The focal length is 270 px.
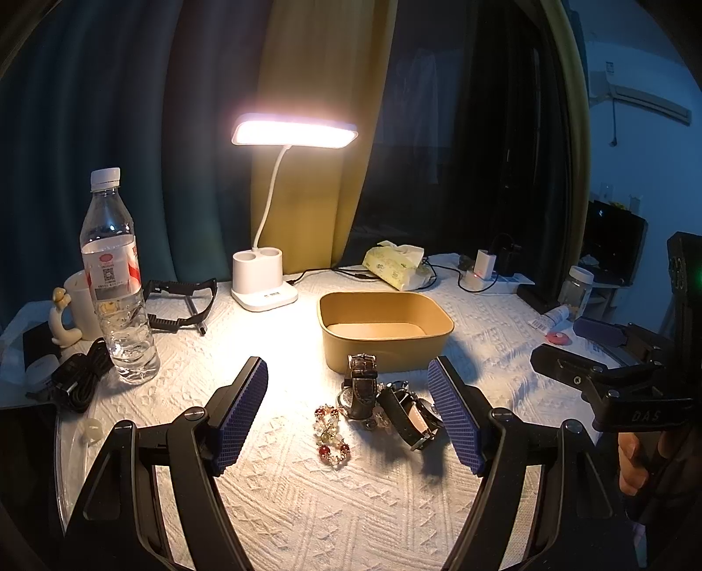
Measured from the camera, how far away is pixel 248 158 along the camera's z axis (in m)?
0.43

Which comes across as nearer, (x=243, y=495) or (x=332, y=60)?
(x=243, y=495)

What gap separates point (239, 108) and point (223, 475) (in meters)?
0.52

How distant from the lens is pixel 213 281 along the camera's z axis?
15.62 inches

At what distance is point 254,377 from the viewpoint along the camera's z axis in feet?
0.32

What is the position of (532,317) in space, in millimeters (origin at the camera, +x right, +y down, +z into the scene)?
(378, 63, 458)

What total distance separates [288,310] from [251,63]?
45.3cm

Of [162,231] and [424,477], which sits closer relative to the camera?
[424,477]

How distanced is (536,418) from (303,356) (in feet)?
0.98

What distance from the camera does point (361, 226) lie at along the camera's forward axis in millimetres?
690

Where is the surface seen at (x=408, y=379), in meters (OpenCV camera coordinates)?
(0.071, 0.109, 0.301)

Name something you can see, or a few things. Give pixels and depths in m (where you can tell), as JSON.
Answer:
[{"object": "beaded bracelet", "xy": [331, 434]}, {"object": "water bottle", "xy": [116, 281]}, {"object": "tissue pack", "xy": [397, 268], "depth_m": 0.508}, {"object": "lit white desk lamp", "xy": [263, 281], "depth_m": 0.442}, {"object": "empty yellow box", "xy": [386, 325], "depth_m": 0.398}]

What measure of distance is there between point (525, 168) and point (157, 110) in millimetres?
1252

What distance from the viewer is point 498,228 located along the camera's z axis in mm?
986

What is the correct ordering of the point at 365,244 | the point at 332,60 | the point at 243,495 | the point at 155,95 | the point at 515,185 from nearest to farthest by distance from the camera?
1. the point at 243,495
2. the point at 155,95
3. the point at 332,60
4. the point at 365,244
5. the point at 515,185

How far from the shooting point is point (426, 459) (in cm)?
20.0

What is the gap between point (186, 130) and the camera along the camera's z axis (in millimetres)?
328

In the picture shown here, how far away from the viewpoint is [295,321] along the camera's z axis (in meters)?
0.40
